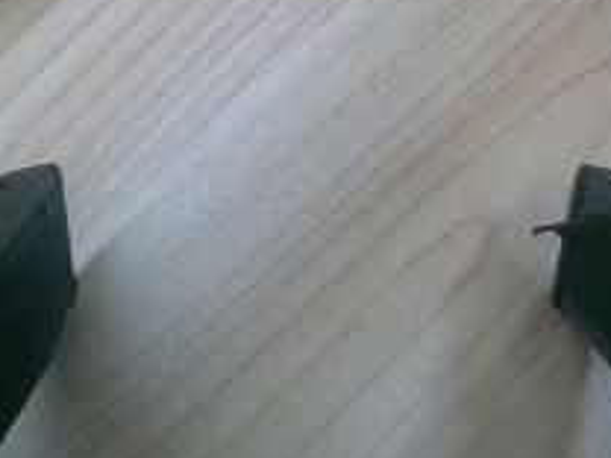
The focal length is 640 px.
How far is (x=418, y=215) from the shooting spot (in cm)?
10.9

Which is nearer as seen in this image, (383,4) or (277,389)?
(277,389)

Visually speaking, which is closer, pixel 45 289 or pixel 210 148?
pixel 45 289

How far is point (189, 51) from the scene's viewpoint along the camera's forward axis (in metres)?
0.120

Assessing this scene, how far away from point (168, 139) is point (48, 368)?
0.044 m

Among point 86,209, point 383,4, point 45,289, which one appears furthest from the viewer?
point 383,4

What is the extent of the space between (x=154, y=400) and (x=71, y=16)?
3.02 inches

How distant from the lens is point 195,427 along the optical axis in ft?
0.307

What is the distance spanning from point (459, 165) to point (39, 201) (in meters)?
0.070

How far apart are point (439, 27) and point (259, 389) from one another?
0.253ft

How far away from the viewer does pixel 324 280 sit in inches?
4.08

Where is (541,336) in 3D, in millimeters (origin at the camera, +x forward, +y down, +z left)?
(102, 17, -37)

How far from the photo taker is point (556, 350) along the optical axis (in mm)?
102

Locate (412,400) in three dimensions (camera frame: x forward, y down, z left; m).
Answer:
(0.097, 0.026, -0.016)

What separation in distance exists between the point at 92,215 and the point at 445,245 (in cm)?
5.9

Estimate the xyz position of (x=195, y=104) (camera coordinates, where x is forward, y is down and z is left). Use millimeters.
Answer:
(115, -23, 20)

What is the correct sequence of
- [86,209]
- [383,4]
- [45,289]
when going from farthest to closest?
[383,4], [86,209], [45,289]

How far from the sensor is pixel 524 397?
9.8 centimetres

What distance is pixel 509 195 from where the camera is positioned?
11.2 centimetres

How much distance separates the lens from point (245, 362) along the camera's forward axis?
3.85 inches

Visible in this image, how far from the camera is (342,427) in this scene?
3.74 inches

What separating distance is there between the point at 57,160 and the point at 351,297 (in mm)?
56
